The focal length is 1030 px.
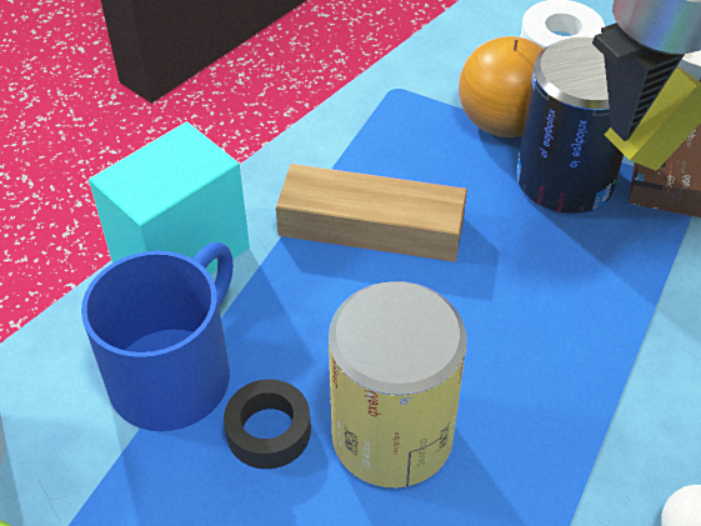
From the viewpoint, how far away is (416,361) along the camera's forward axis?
53.7cm

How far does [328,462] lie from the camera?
0.624 meters

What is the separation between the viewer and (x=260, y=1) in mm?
1980

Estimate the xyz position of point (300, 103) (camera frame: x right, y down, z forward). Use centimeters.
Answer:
(-9.2, -29.4, 189.8)

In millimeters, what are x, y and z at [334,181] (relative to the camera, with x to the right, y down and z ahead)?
(-11, -57, 730)

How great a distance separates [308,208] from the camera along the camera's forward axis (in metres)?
0.714

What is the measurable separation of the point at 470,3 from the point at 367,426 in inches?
19.22

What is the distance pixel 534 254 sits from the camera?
0.727 meters

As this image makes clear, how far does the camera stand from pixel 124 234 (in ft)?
2.189

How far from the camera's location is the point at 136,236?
651mm

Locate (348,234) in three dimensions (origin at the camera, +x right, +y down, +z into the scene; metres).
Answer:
(-0.002, -0.020, 0.722)

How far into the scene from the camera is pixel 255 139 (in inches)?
72.34

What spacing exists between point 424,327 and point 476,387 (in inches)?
4.79

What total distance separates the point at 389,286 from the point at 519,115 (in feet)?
0.812

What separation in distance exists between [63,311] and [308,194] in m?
0.183

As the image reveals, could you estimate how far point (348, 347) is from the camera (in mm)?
543
